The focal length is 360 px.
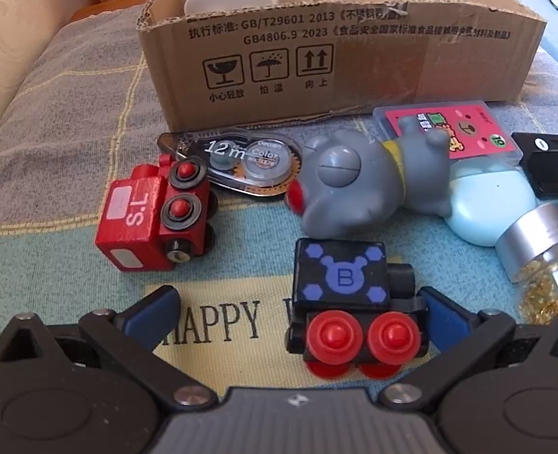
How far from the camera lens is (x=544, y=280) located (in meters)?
0.120

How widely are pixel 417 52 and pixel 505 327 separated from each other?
161 millimetres

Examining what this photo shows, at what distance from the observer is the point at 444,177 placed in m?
0.146

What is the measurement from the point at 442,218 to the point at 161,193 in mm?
138

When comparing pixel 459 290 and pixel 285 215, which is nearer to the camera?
pixel 459 290

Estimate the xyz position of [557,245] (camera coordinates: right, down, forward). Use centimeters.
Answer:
(11.8, 1.0, 11.8)

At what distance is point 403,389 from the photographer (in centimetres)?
6.2

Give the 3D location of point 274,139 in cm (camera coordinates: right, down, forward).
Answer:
(-0.3, -4.8, 19.3)

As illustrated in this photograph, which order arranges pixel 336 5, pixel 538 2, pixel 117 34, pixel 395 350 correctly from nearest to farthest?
pixel 395 350, pixel 336 5, pixel 117 34, pixel 538 2

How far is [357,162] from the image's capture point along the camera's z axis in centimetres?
13.5

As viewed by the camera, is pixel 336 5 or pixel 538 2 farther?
pixel 538 2

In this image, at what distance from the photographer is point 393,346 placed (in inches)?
4.25

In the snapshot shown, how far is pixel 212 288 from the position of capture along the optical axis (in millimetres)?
158

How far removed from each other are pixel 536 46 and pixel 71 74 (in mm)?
363

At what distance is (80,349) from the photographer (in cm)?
8.3

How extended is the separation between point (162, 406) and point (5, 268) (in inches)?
6.67

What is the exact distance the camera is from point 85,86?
0.241m
